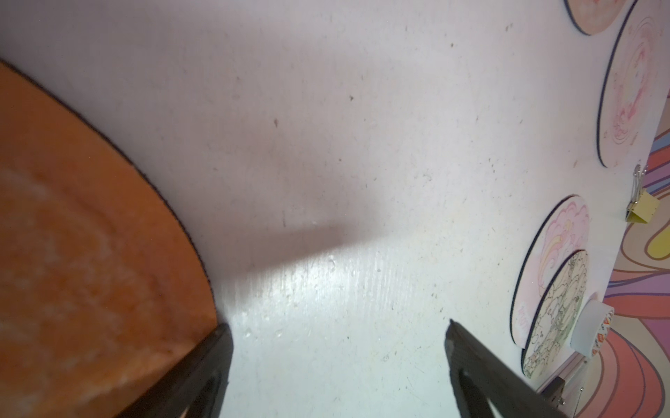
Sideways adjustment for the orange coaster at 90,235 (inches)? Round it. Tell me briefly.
My estimate is 3 inches to the left.

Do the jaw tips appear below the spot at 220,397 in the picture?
No.

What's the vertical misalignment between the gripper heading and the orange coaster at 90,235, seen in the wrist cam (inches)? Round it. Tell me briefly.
About 2 inches up.

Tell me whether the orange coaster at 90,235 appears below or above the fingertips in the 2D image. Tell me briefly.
In the 2D image, the orange coaster at 90,235 is above the fingertips.

